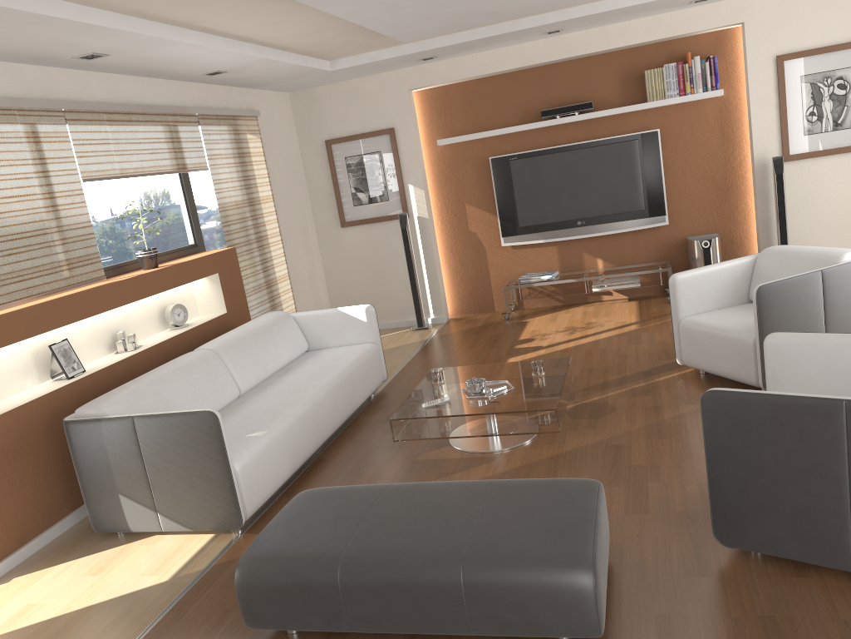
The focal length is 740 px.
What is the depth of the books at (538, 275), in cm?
717.8
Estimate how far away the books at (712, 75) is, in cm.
650.4
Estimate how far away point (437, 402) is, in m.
4.048
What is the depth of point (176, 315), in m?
5.330
